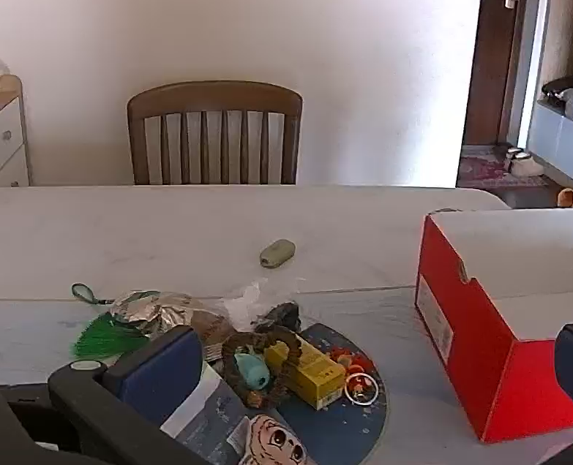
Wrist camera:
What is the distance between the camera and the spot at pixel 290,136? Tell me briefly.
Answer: In camera coordinates, the spot at pixel 290,136 has a depth of 142.8 centimeters.
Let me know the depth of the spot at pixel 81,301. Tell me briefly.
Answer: Measured from the camera, the spot at pixel 81,301 is 57.2 centimeters away.
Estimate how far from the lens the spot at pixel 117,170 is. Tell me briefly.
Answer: The spot at pixel 117,170 appears at a camera distance of 151.7 centimeters.
